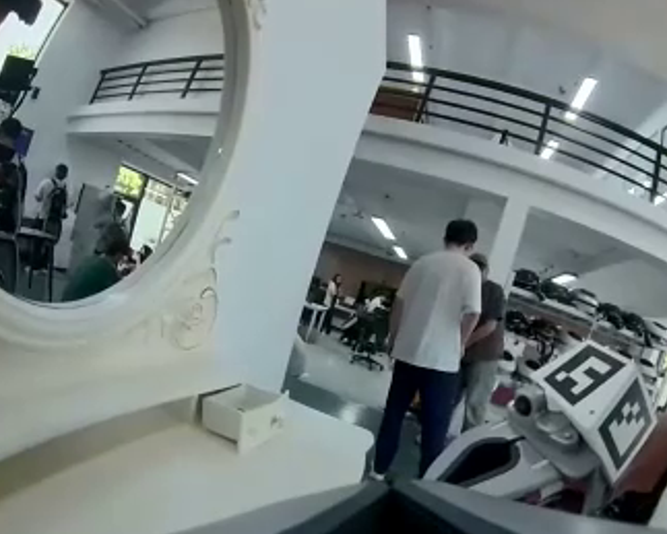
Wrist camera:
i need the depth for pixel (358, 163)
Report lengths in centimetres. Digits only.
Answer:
361
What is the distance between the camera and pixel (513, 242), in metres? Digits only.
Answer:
2.84
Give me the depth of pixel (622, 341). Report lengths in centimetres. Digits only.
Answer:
250
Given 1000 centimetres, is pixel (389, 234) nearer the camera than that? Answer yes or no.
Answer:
yes
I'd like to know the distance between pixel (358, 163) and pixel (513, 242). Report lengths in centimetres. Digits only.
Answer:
191
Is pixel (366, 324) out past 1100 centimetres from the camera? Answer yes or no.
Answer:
no
